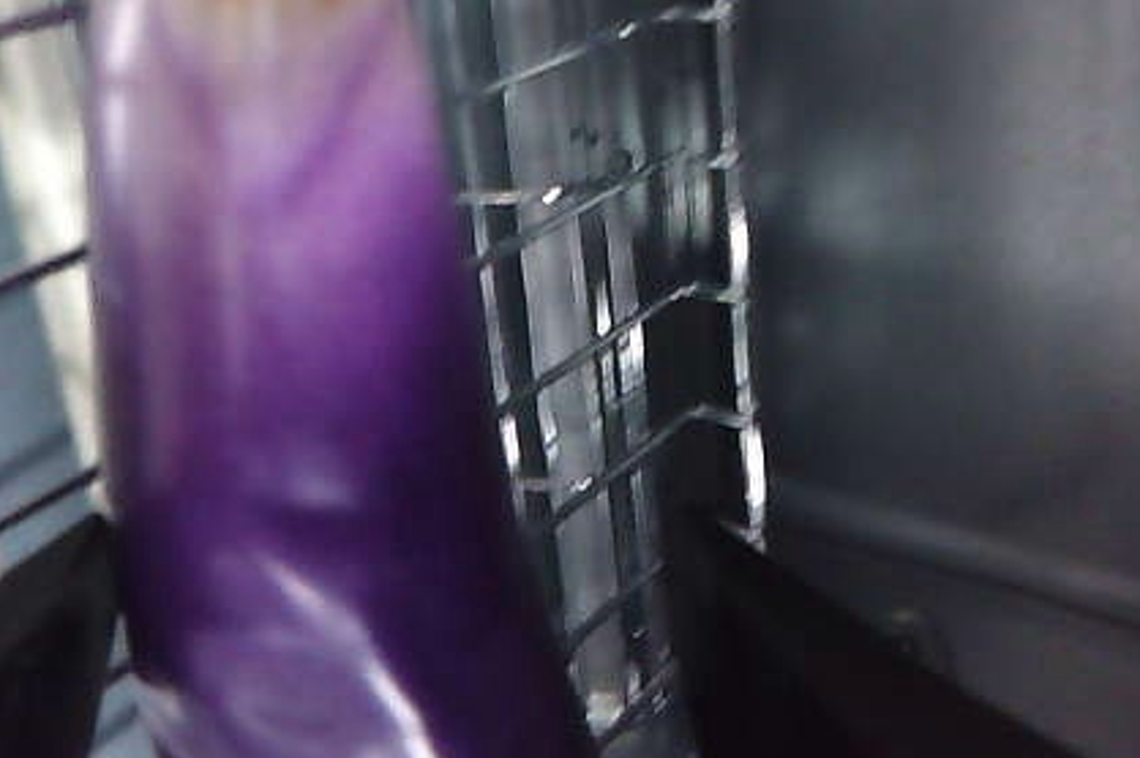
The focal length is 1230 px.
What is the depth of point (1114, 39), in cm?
24.1
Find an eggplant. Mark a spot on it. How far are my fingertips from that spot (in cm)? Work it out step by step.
Where the fingertips would meet: at (399, 550), depth ≈ 12.3 cm
Eggplant: at (358, 696), depth ≈ 10.7 cm
Forward = object depth − fingertip depth = 10.7 − 12.3 = -1.6 cm
Right of the fingertips ≈ -0.4 cm
Down from the fingertips ≈ 0.9 cm
Total distance = √(forward² + right² + down²) = √((-1.6)² + (-0.4)² + 0.9²) = 1.9 cm
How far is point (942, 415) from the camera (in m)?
0.293
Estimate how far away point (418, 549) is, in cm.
10.9
